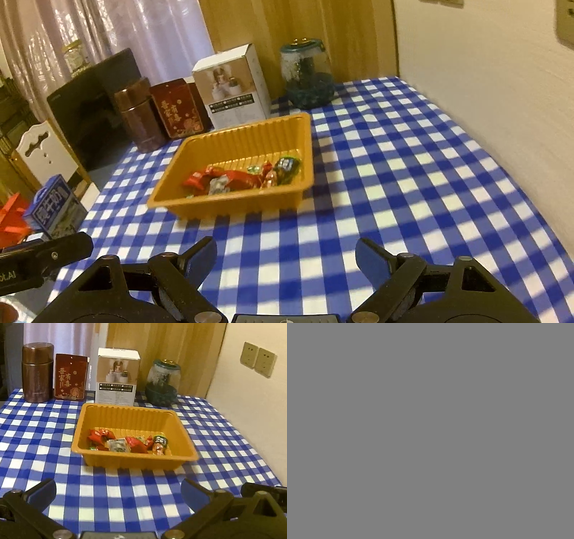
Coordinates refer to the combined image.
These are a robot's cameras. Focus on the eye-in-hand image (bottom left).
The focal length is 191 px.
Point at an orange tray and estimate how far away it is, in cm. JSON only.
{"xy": [180, 427], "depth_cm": 49.3}
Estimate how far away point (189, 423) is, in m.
0.651
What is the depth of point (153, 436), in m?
0.553
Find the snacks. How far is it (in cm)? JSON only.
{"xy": [130, 442], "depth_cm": 46.0}
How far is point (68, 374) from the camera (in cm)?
60.3
